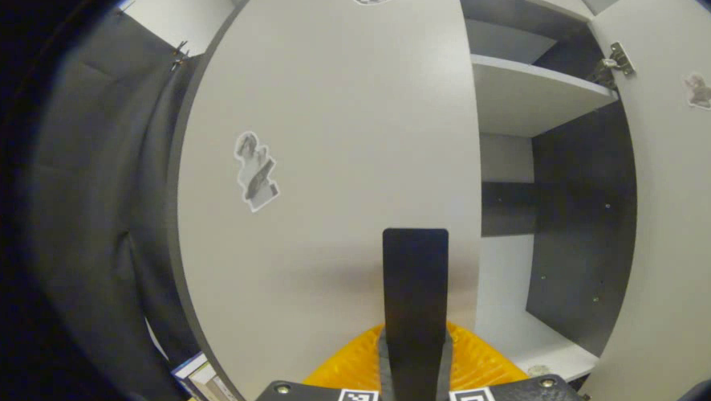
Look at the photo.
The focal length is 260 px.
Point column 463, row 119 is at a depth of 16.4 cm.
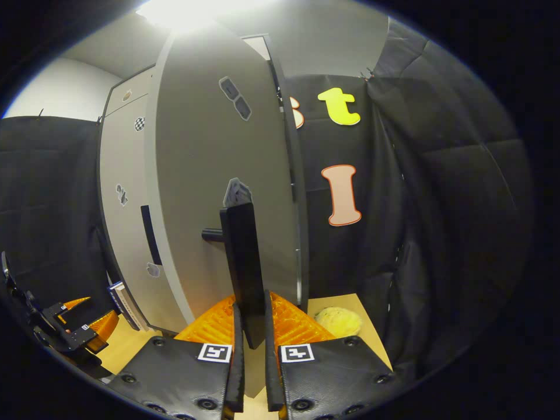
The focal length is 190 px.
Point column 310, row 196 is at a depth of 83.1 cm.
